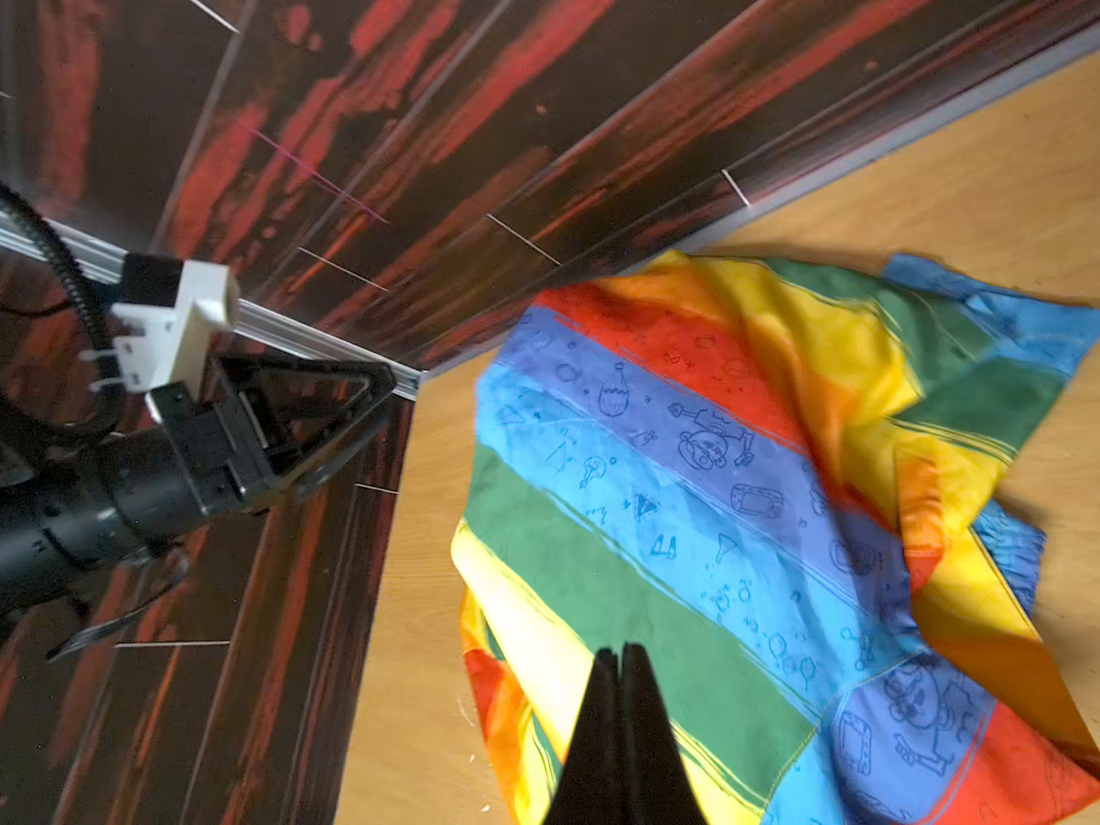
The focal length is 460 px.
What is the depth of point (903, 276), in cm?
34.9
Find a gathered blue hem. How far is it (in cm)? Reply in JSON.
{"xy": [1010, 551], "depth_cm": 25.9}
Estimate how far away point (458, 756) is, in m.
0.504
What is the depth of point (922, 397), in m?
0.302
